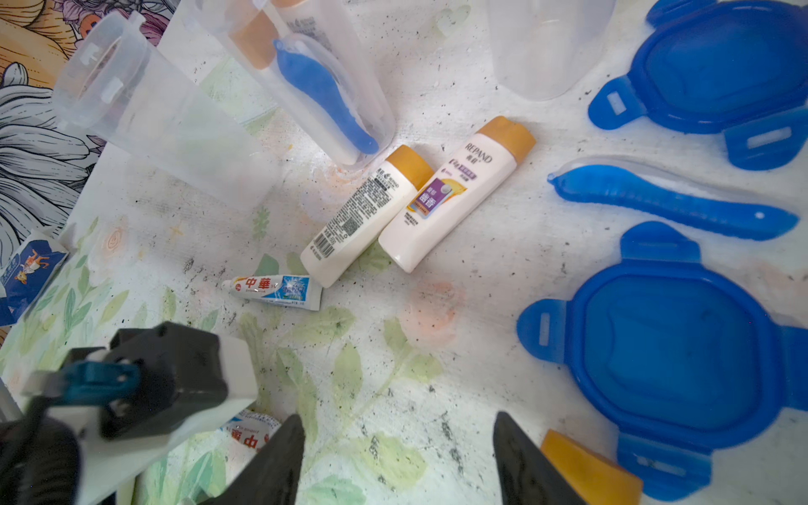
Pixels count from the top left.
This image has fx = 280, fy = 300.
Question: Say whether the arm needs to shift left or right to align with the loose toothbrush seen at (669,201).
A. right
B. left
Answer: A. right

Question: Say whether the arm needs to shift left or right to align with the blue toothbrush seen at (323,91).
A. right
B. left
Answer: B. left

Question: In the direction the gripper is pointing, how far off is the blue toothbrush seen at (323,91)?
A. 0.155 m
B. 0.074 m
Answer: A. 0.155 m

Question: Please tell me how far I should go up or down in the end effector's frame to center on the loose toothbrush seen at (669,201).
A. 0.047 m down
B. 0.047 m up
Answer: B. 0.047 m up

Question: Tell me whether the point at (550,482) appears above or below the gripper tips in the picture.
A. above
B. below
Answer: B. below

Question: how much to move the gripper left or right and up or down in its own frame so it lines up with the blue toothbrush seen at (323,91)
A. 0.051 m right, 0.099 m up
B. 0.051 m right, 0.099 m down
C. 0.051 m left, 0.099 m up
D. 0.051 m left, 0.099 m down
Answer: C. 0.051 m left, 0.099 m up

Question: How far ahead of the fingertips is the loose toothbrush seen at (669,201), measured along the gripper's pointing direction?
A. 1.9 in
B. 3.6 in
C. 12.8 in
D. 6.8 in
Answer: B. 3.6 in

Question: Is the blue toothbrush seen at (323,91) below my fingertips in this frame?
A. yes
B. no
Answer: B. no

